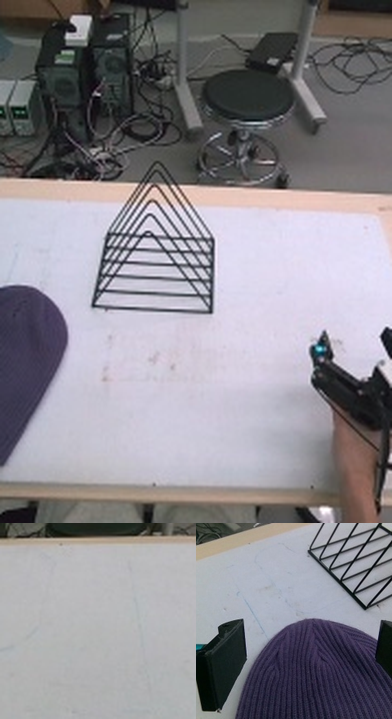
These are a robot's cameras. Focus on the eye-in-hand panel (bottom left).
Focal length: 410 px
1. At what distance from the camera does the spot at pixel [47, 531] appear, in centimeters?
122.8 centimeters
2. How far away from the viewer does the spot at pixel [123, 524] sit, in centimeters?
122.6 centimeters
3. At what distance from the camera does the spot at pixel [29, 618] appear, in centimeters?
30.8 centimeters
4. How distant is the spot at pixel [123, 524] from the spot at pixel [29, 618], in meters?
0.971 meters
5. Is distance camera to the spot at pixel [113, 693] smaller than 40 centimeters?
yes
